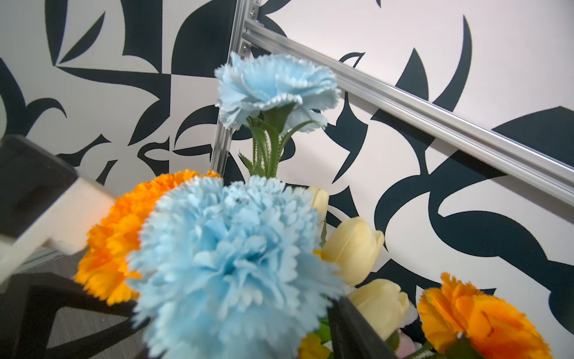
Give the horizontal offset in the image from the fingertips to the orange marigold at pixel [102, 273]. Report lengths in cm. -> 7.1 to the left
